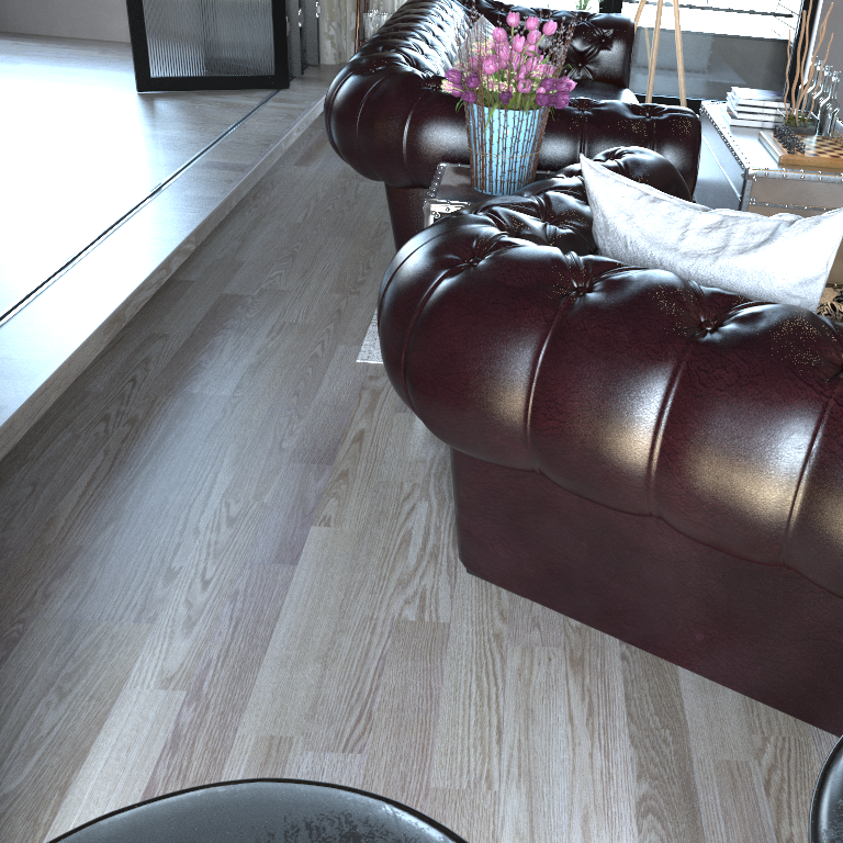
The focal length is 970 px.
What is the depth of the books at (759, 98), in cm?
447.8
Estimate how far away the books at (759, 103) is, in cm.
449.2
